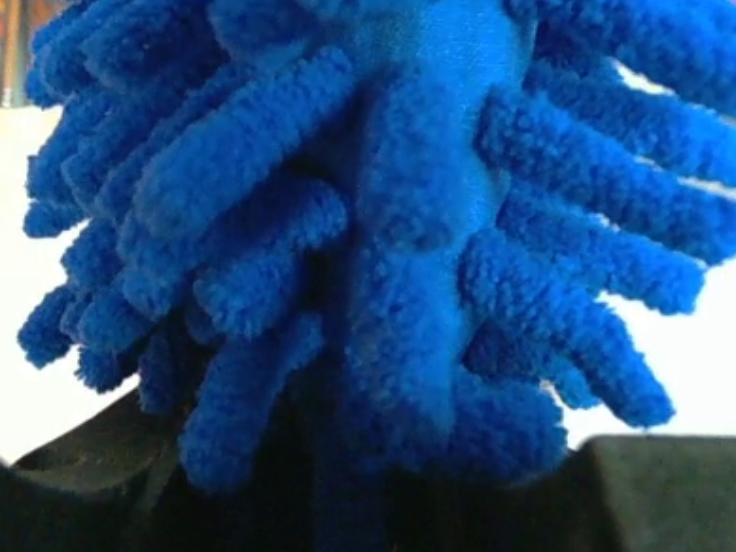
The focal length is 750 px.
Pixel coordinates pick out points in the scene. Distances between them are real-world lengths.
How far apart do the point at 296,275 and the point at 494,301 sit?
20 mm

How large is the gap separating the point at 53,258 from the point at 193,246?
462 mm

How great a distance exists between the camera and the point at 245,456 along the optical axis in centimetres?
7.3

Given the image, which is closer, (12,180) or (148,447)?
(148,447)

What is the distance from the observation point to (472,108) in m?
0.071

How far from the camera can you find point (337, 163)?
0.073m

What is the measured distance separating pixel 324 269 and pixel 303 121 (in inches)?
0.63

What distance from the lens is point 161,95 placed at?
75 millimetres

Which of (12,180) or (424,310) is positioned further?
(12,180)

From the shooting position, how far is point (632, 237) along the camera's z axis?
0.079 m

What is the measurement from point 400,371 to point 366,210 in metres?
0.015

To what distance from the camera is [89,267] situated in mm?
85

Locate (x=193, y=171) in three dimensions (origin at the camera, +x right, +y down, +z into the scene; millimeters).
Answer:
(-15, -9, 65)

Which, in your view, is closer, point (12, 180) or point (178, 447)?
point (178, 447)

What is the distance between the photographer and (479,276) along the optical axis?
7.5 centimetres

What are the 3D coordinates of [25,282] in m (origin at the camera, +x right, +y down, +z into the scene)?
(-0.225, 0.005, 0.475)

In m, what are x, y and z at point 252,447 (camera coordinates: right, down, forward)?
(-0.011, 0.017, 0.074)

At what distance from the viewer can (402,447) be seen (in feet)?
0.231

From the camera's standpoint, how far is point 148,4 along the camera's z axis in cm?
7.1

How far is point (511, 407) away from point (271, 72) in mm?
38

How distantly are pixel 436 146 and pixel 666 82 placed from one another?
0.023 meters
